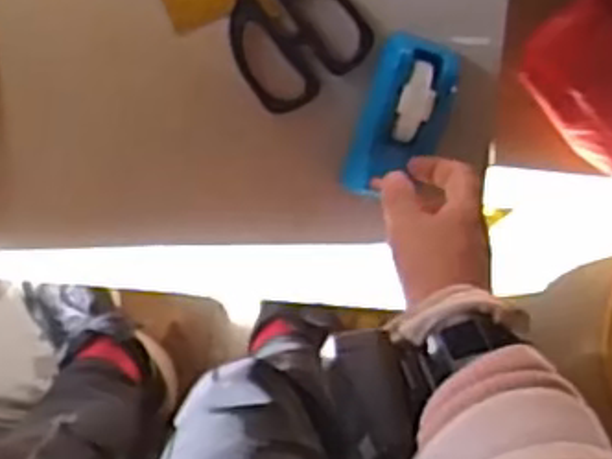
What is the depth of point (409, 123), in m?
0.666
